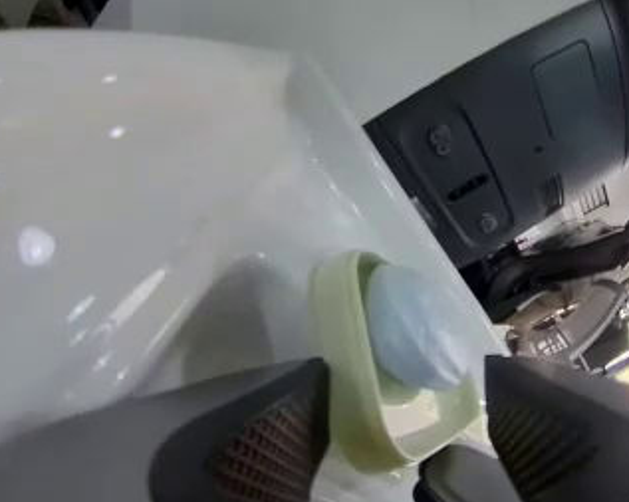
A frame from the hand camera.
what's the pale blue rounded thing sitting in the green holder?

Looks like a bar of soap

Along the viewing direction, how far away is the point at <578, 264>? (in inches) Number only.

33.3

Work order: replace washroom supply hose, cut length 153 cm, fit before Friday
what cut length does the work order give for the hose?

The hose cut length is 153 cm.

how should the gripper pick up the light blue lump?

Gently but firmly, it may be slippery

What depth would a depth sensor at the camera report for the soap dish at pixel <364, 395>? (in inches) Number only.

3.5

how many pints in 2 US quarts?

4 pints

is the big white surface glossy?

Yes, it shows bright reflections.

